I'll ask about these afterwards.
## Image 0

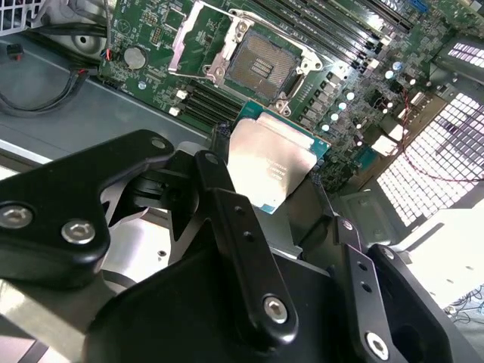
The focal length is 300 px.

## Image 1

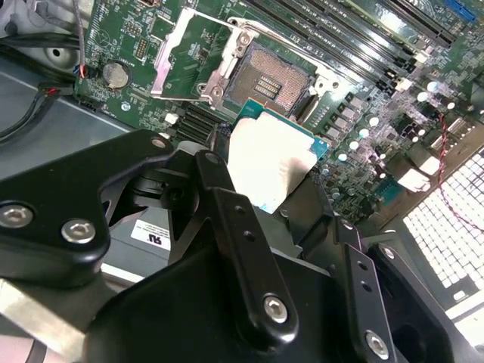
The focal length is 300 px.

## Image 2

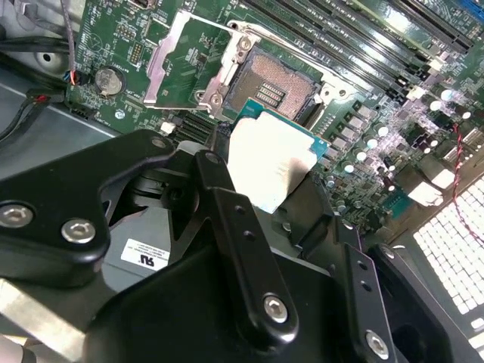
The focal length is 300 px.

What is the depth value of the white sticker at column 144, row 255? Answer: 18.1 centimetres
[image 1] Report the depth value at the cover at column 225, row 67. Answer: 23.4 centimetres
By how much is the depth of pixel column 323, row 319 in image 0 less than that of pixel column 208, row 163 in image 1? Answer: 3.4 centimetres
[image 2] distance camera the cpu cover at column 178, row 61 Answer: 22.1 centimetres
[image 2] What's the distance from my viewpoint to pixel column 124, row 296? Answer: 6.0 centimetres
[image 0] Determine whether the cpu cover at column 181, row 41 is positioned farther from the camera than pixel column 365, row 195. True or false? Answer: False
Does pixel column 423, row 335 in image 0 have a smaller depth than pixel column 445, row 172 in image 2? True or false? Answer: True
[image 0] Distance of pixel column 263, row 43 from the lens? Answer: 28.1 centimetres
